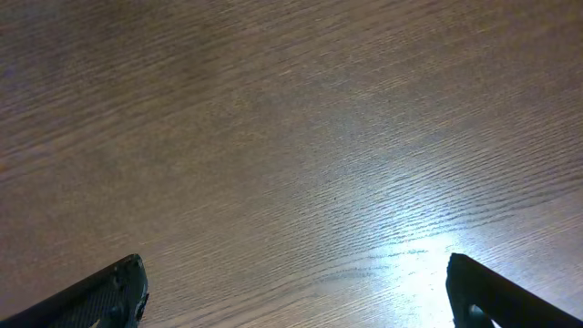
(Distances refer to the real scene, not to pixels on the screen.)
Kindly provide the distance between point 31,59 and point 452,293. No need to be exact. -> 25 cm
So how far away from us is point 414,162 in this picture? No need to be exact. -> 22 cm
For this photo, is point 65,219 or point 452,293 closer to the camera? -> point 452,293
Of point 31,59 and point 451,118, which is a longer way from the camera? -> point 451,118
